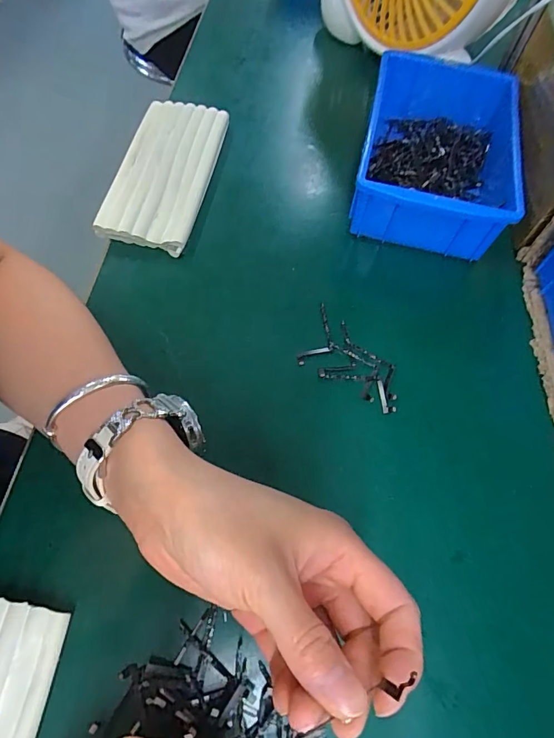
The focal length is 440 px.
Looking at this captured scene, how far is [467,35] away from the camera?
436 millimetres

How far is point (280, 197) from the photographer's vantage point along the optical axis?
1.397 feet

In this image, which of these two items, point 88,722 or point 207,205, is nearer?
point 88,722

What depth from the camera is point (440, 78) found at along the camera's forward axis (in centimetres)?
44.4

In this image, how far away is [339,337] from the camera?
13.91 inches

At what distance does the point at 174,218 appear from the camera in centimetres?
38.4

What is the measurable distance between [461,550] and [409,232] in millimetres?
259

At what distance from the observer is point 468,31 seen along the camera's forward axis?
431mm

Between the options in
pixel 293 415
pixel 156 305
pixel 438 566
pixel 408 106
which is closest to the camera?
pixel 438 566

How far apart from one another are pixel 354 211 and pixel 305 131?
6.49 inches

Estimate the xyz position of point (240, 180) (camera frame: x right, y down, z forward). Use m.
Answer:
(-0.036, -0.188, 0.437)

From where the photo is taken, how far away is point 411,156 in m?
0.42

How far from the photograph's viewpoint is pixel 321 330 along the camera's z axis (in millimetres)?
355

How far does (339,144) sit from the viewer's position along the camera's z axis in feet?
1.51

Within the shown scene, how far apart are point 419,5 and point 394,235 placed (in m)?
0.30

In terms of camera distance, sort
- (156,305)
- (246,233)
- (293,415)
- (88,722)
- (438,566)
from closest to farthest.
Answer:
(88,722) → (438,566) → (293,415) → (156,305) → (246,233)

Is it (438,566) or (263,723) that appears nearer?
(263,723)

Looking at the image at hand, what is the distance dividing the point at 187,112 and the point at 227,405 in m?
0.31

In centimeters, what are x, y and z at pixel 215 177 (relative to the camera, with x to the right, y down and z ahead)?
(-5.9, -18.2, 41.6)

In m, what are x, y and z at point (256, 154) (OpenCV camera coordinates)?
(-0.022, -0.224, 0.456)

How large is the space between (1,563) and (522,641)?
0.32m

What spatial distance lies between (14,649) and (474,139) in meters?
0.56

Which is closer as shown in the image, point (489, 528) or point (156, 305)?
point (489, 528)
